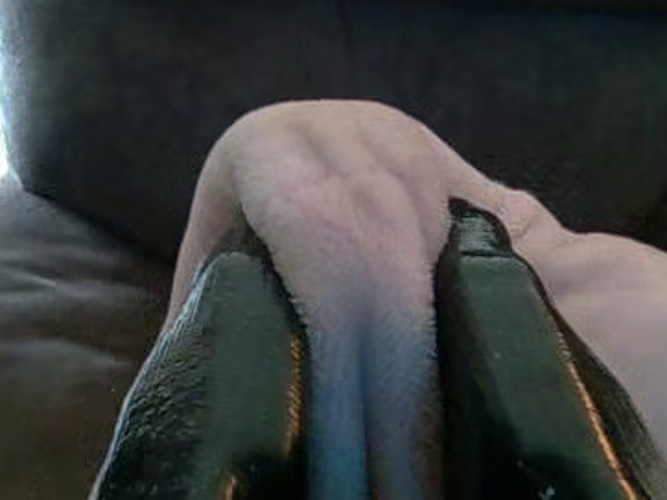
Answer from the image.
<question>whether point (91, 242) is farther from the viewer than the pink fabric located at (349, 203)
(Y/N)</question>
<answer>Y</answer>
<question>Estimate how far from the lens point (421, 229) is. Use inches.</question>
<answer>3.1 inches</answer>
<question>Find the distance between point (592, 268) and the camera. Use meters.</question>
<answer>0.120 meters</answer>
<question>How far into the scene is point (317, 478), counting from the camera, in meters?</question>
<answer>0.065 meters</answer>
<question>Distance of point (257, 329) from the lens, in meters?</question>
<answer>0.065 meters</answer>
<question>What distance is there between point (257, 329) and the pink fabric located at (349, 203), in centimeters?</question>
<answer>1.9 centimeters</answer>
